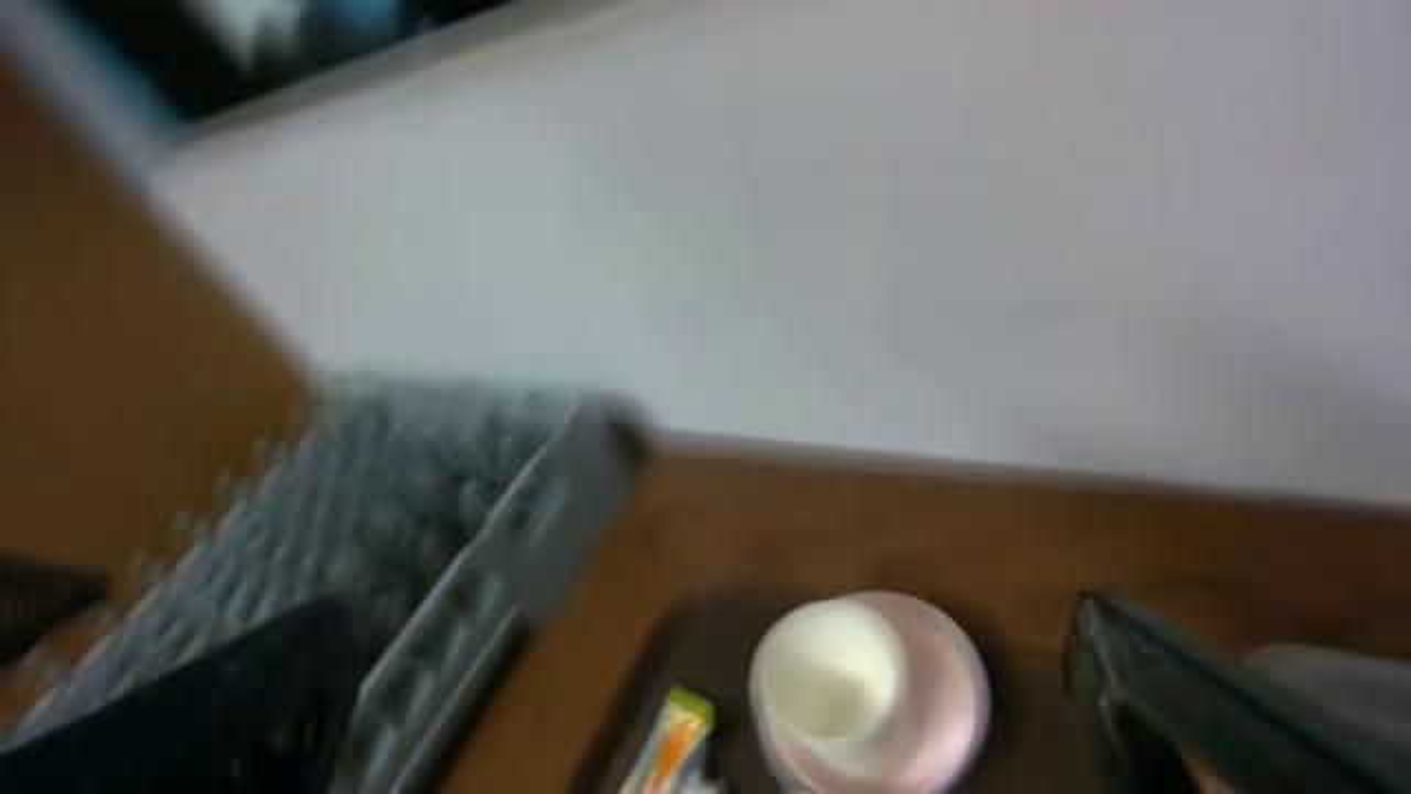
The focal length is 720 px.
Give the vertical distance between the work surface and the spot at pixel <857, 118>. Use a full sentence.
The spot at pixel <857, 118> is 280 millimeters above the work surface.
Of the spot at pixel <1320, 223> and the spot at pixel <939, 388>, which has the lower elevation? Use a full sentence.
The one that's lower is the spot at pixel <939, 388>.
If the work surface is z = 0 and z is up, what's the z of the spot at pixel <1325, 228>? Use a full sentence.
The spot at pixel <1325, 228> is 191 millimeters above the work surface.
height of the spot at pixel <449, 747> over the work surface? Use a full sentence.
The spot at pixel <449, 747> is 17 millimeters above the work surface.
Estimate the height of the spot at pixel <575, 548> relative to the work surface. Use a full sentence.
Relative to the work surface, the height of the spot at pixel <575, 548> is 20 millimeters.
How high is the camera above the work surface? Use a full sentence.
The camera is 436 millimeters above the work surface.
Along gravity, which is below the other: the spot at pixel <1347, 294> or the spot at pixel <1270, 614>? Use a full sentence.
Of the spot at pixel <1347, 294> and the spot at pixel <1270, 614>, the spot at pixel <1270, 614> is lower.
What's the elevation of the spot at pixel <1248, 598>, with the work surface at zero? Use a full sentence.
Measured up from the work surface, the spot at pixel <1248, 598> is at 0 millimeters.
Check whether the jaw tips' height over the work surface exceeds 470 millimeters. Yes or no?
No
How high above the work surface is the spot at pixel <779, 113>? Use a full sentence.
The spot at pixel <779, 113> is 291 millimeters above the work surface.
